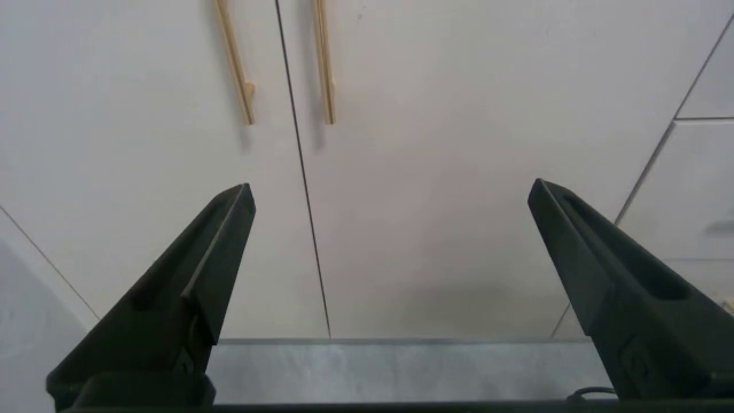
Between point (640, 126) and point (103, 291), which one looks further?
point (103, 291)

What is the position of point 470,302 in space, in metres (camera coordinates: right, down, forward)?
(0.175, 0.150, 0.609)

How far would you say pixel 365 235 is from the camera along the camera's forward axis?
0.50 m

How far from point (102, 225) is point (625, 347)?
0.58 m

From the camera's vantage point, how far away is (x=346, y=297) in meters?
0.60

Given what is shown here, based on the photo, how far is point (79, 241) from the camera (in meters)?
0.52

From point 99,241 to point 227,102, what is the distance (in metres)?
0.31

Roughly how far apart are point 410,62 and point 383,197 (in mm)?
166

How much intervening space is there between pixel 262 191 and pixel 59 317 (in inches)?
18.43

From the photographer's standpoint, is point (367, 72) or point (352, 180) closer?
point (367, 72)

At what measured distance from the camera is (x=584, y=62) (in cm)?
34.2

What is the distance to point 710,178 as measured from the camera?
433 mm

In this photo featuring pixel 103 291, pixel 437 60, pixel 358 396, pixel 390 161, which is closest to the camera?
pixel 437 60

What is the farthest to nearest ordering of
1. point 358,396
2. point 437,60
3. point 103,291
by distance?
point 358,396, point 103,291, point 437,60

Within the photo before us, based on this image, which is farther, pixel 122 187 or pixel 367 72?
pixel 122 187

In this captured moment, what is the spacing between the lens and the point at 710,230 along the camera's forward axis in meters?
0.49

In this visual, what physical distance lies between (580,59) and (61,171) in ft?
1.86

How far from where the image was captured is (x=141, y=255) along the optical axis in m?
0.54

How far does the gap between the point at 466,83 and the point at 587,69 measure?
0.11 m

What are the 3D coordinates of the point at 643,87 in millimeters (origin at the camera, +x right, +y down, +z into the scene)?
(273, -119, 358)

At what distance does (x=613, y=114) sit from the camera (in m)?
0.38

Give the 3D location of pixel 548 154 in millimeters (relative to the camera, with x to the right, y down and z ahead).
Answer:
(204, -62, 410)

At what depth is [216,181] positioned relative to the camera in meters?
0.44
